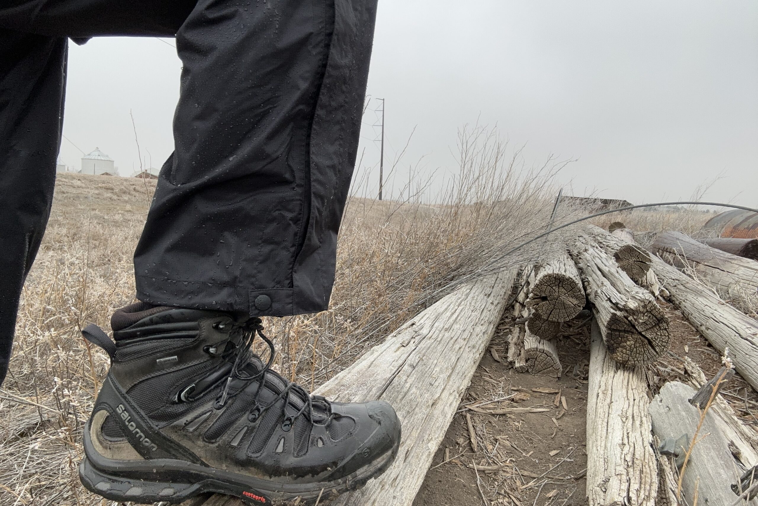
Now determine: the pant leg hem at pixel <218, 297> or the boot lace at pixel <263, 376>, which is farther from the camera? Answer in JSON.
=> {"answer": "boot lace"}
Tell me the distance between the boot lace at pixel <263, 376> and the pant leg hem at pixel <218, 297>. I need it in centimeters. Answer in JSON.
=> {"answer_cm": 13.8}
